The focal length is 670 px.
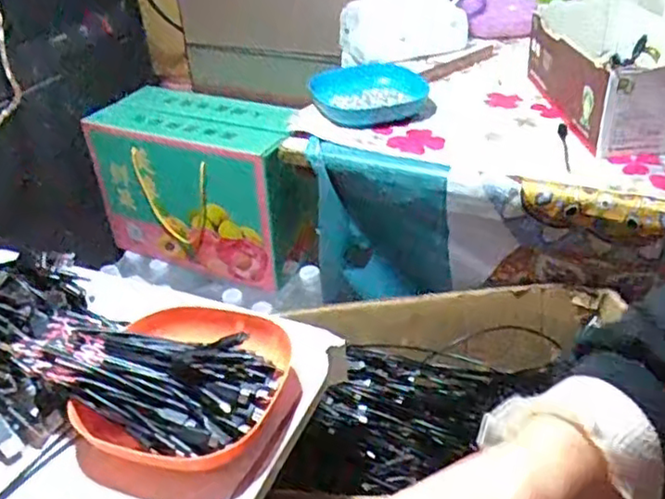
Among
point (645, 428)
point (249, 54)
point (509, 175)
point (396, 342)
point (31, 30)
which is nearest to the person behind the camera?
point (645, 428)

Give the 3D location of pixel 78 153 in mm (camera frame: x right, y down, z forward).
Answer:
(-393, -148, 1034)

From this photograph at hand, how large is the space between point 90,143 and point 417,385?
2.111ft

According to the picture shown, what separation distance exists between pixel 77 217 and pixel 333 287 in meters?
0.489

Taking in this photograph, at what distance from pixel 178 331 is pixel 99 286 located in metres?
0.122

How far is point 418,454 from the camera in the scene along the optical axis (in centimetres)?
61.6

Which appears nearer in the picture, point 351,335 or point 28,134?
point 351,335

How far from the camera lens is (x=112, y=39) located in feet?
3.323

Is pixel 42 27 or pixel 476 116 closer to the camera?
pixel 476 116

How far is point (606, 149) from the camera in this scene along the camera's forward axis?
2.276 ft

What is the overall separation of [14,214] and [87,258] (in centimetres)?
13.2

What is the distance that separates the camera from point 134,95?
1030 millimetres

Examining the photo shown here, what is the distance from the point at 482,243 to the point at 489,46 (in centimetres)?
33.5

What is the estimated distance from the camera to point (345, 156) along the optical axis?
2.396 ft

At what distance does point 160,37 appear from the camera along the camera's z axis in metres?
1.068

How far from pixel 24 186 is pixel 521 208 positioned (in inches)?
30.29

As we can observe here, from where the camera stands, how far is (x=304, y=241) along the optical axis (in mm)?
1044

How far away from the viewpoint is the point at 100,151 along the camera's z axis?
1025 millimetres

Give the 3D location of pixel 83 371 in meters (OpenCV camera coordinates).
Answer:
(-0.166, 0.081, 0.444)

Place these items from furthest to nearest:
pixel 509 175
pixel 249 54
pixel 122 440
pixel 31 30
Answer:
1. pixel 249 54
2. pixel 31 30
3. pixel 509 175
4. pixel 122 440

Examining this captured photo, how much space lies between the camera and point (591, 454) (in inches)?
9.56

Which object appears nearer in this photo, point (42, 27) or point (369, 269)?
point (369, 269)

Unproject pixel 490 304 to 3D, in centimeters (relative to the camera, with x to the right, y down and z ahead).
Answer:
(17.8, 6.2, 75.5)
